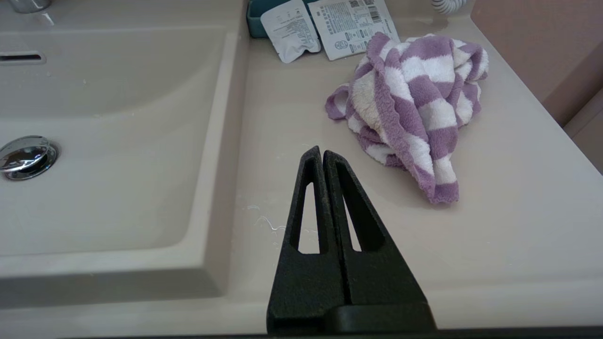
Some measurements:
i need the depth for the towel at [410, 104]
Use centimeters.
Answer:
27.4
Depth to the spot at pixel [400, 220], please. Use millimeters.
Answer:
282
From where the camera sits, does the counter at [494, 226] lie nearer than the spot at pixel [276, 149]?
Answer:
yes
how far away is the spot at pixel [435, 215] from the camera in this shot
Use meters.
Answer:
0.284
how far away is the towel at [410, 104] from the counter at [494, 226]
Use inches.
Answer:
5.4
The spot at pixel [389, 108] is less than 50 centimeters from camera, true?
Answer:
yes
